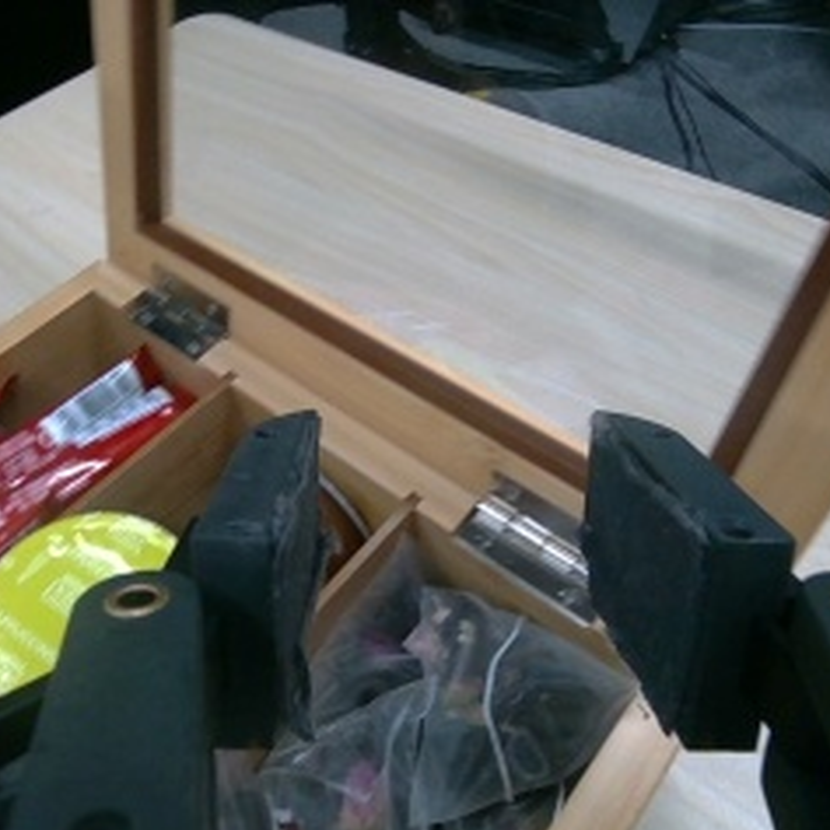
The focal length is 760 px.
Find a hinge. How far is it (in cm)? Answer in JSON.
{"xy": [516, 530], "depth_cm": 18.4}
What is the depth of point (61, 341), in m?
0.252
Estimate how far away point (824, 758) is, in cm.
6.4
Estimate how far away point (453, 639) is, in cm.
18.5
